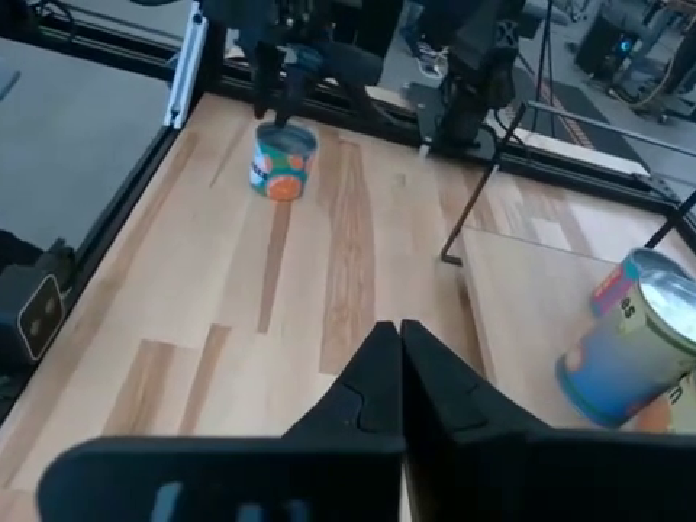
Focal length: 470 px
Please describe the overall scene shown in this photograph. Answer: The photograph looks down on a light wooden work surface with darker strips in its grain, bordered by a dark frame. A colourful can stands near the far edge beneath dark robotic equipment, while several more cans are grouped on the right. Black gripper parts fill the bottom of the view, and a grey floor with cables and other equipment is visible beyond the surface.
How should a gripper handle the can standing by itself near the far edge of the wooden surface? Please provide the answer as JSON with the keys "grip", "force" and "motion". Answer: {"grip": "Close the fingers on opposite sides of the can's wall.", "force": "Use moderate pressure so that the can neither slips nor dents.", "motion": "Lift it straight up and keep it upright."}
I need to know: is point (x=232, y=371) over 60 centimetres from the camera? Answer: nope
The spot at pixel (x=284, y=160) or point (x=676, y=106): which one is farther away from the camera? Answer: point (x=676, y=106)
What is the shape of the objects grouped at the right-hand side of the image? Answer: Cylindrical, like cans.
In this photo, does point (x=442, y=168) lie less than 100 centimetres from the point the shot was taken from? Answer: yep
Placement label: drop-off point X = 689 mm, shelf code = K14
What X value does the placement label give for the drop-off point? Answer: The placement label gives an X value of 689 mm.
